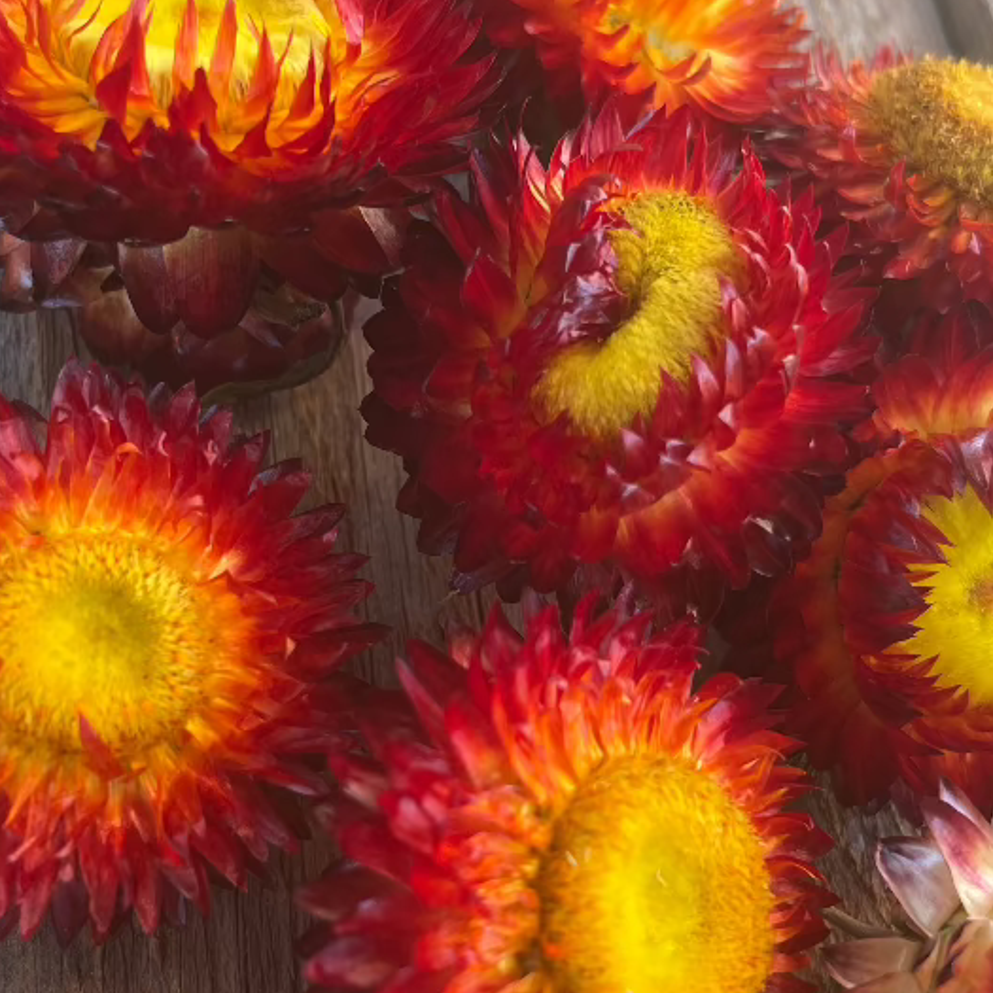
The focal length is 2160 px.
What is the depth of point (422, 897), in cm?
16.8
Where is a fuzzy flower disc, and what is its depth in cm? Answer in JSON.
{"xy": [568, 910], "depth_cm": 17.2}
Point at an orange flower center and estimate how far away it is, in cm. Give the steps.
Pixel: (173, 38)
Edges: (25, 42), (339, 31)
Apparent span = √((339 − 25)² + (42 − 31)²) = 314 px
Physical span ≈ 2.7 cm
Distance from the camera = focal length × physical span ÷ apparent span = 2160 × 2.7 ÷ 314 = 18.6 cm
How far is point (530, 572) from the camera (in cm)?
18.8
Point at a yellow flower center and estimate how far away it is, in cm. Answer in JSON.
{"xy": [657, 918], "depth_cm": 17.5}
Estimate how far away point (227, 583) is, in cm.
18.2
